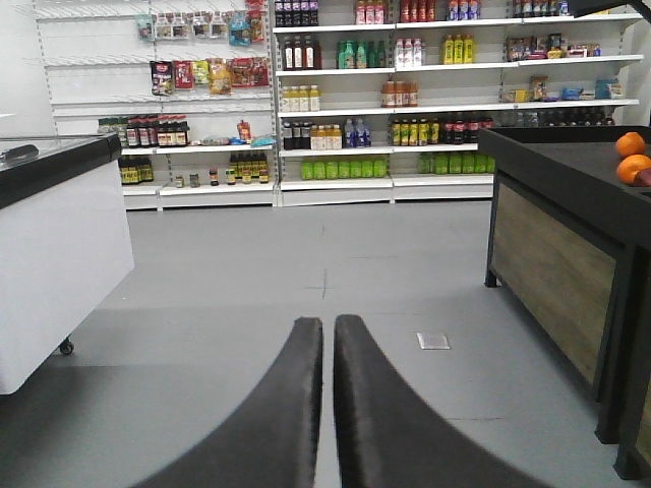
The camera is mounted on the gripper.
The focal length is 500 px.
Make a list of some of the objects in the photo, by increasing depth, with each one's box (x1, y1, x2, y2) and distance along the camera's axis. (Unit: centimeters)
- orange fruit: [616, 155, 651, 184]; 142.5 cm
- black produce stand: [479, 126, 651, 477]; 154.8 cm
- orange fruit: [615, 132, 646, 158]; 174.9 cm
- yellow bottle: [454, 35, 464, 64]; 374.8 cm
- yellow bottle: [463, 35, 474, 63]; 377.1 cm
- yellow bottle: [441, 35, 455, 65]; 377.3 cm
- snack bag: [209, 58, 232, 95]; 399.4 cm
- green jar: [339, 161, 351, 179]; 402.4 cm
- green jar: [373, 159, 388, 178]; 402.4 cm
- green jar: [361, 160, 373, 178]; 402.5 cm
- green jar: [350, 161, 362, 178]; 402.9 cm
- green jar: [326, 161, 339, 180]; 403.5 cm
- green bottle: [449, 152, 462, 174]; 404.0 cm
- green jar: [432, 152, 449, 175]; 404.3 cm
- green jar: [301, 161, 314, 180]; 404.5 cm
- green jar: [313, 161, 327, 180]; 404.9 cm

